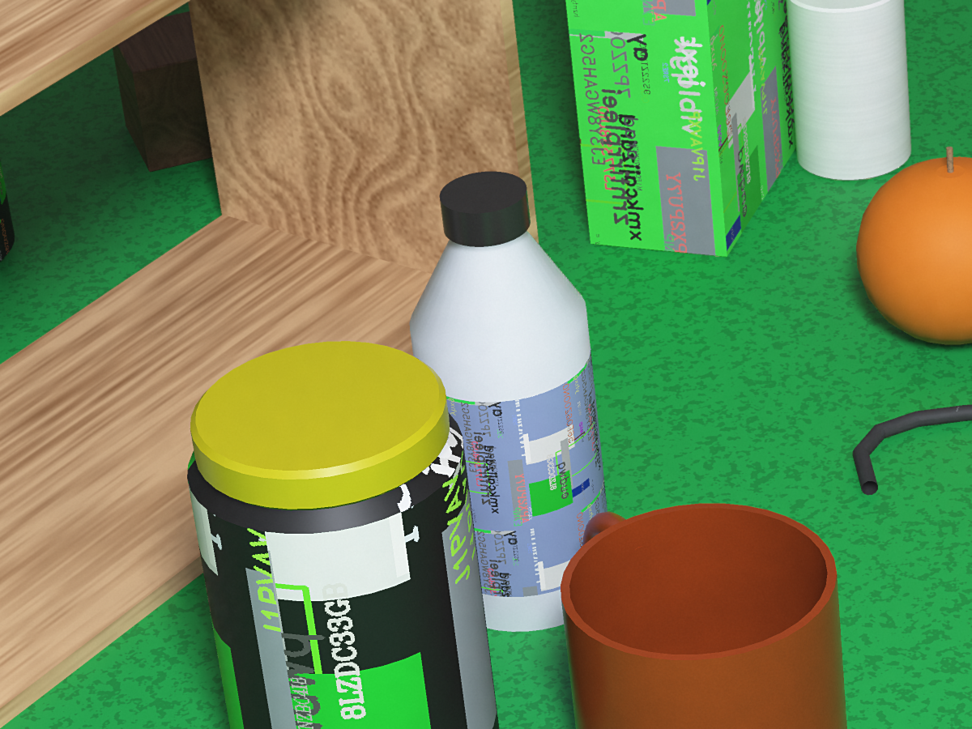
Q: Of the spot at pixel (177, 271) and the bottle @ (513, 395), which one is farther from the camera?
A: spot at pixel (177, 271)
Q: Distance between the jar @ (339, 543) and the bottle @ (513, 395) please
Answer in m. Digits only.
A: 0.13
Q: Taking 0.89 m as the threshold, is the spot at pixel (783, 675) beyond it from the camera? (Y/N)
A: Y
Q: For the log: distance between the mug @ (699, 608) and the spot at pixel (909, 500)? Answer in m. Digits only.
A: 0.14
Q: Is the jar @ (339, 543) farther from the camera than the spot at pixel (896, 189)? (Y/N)
A: N
Q: What depth would a depth sensor at the camera report for the mug @ (699, 608)? Answer in m. Digits only.
A: 1.25
Q: I'd like to know which is nearer the camera: the spot at pixel (286, 421) or the spot at pixel (909, 500).
A: spot at pixel (286, 421)
Q: how far away is the spot at pixel (459, 389) from the camera in this shot
Answer in m. Digits only.
A: 1.27
